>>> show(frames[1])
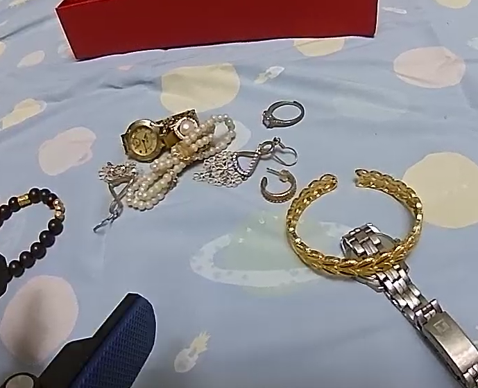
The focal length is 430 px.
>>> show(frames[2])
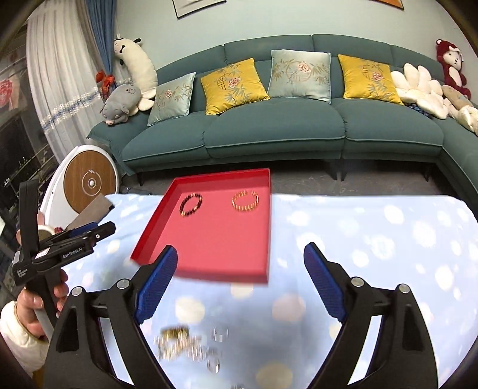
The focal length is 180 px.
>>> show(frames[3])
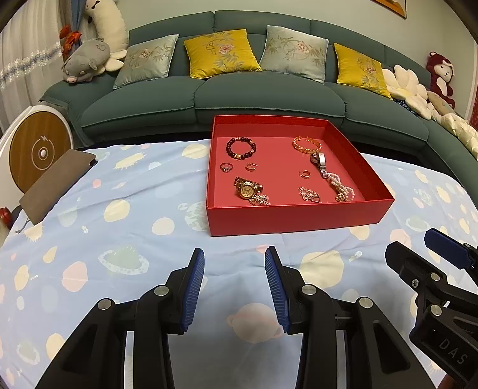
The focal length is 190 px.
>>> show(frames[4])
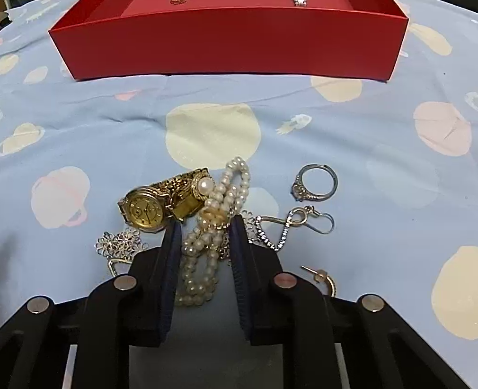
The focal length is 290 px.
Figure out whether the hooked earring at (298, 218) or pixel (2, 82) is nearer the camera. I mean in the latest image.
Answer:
The hooked earring at (298, 218) is closer to the camera.
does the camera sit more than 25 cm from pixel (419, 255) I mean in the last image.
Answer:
no
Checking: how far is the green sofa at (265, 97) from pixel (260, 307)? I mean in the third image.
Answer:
Roughly 80.9 cm.
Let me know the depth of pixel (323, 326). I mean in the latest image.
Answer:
It's about 6.5 cm away.
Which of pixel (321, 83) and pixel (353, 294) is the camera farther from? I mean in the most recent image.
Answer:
Pixel (321, 83), by depth.
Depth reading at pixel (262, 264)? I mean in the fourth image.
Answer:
9.1 cm, roughly.
